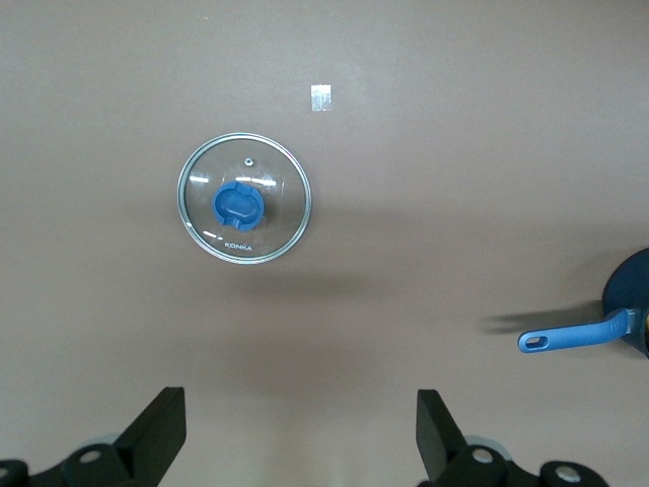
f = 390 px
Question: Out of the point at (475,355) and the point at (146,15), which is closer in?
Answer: The point at (146,15).

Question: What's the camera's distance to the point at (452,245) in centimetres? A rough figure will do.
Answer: About 55 cm.

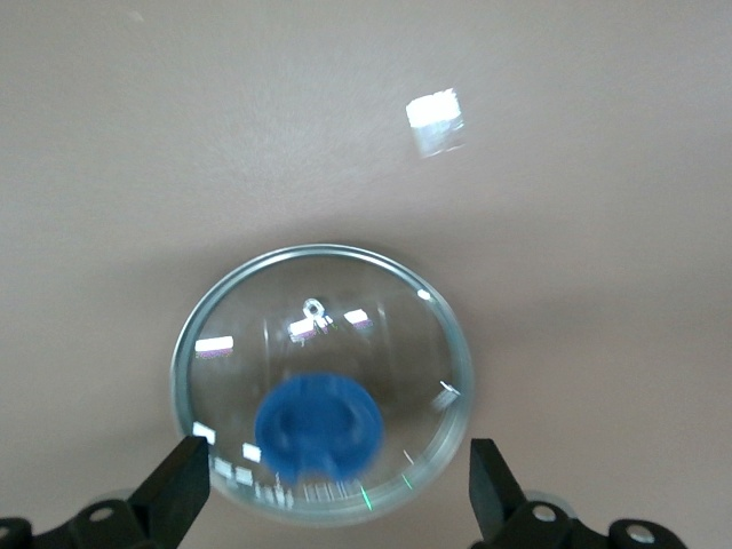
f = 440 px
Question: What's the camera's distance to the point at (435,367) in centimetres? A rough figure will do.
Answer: About 26 cm.

